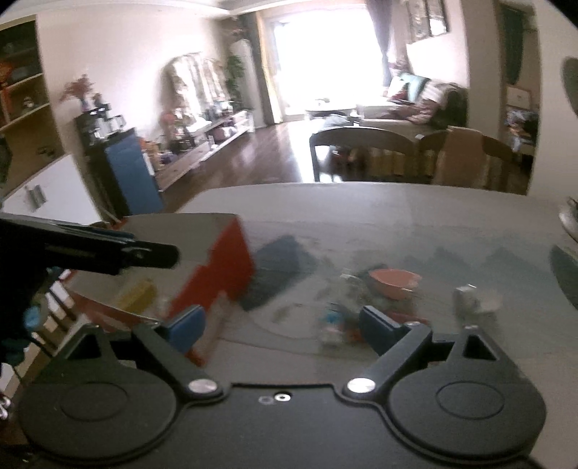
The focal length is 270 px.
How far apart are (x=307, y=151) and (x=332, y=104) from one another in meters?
0.830

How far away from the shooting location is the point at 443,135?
86.7 centimetres

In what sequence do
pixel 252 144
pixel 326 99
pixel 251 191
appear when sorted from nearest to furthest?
pixel 251 191
pixel 326 99
pixel 252 144

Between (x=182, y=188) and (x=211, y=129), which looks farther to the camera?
(x=211, y=129)

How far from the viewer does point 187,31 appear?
2742 millimetres

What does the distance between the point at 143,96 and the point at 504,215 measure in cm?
333.9

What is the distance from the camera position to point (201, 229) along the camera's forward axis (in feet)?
1.469

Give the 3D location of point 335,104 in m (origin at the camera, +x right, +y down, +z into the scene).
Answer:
(0.682, -1.918, 3.176)

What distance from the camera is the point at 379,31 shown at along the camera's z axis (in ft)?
10.392

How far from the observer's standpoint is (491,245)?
0.395 m

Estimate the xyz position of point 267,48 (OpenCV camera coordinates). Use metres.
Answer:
(-0.302, -3.559, 3.829)

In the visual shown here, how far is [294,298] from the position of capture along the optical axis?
39.9 centimetres

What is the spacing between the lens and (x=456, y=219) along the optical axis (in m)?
0.473

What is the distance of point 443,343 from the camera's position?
76 millimetres

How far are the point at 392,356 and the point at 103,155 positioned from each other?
2454 millimetres

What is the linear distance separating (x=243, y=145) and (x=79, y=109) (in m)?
2.513

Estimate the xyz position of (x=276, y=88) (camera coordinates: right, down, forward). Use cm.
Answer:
(-14.5, -292.8, 431.0)

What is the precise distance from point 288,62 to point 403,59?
79.14 inches

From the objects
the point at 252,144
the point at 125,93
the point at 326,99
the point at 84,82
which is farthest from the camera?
the point at 252,144

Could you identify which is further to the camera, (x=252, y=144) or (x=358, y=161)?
(x=252, y=144)

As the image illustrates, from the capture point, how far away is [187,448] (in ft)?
0.129

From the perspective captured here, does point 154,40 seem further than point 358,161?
Yes

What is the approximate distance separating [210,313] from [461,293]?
338 millimetres
